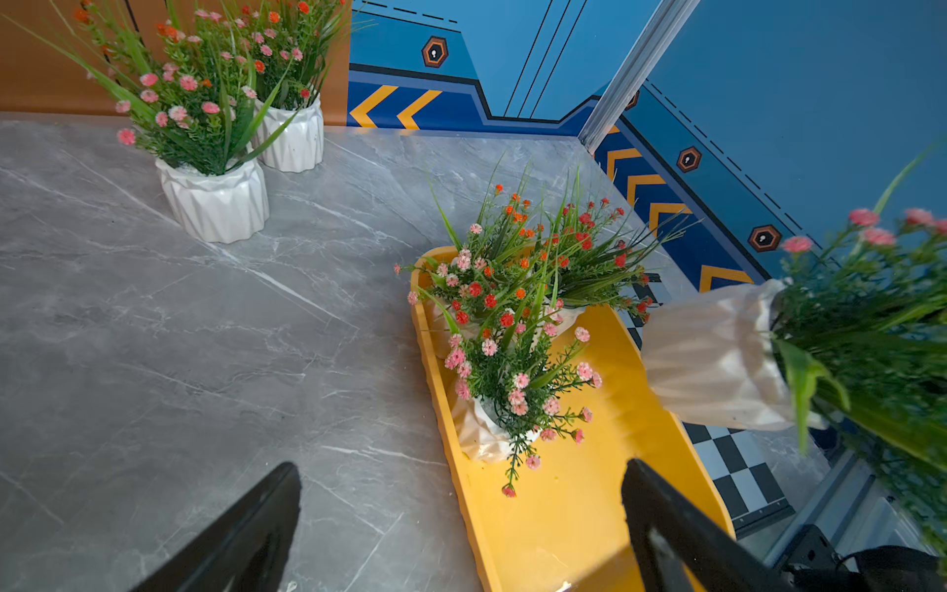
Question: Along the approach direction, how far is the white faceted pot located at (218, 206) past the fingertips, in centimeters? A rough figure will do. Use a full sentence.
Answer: Along the tool axis, the white faceted pot located at (218, 206) sits beyond the tool tip by 27 centimeters.

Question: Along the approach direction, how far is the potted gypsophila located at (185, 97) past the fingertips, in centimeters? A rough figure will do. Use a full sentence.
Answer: Along the tool axis, the potted gypsophila located at (185, 97) sits beyond the tool tip by 23 centimeters.

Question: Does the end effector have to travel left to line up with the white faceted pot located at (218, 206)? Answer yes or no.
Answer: yes

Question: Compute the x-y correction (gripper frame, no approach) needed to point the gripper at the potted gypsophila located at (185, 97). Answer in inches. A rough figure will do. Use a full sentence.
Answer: It's 8 inches to the left and 4 inches up in the gripper's frame.

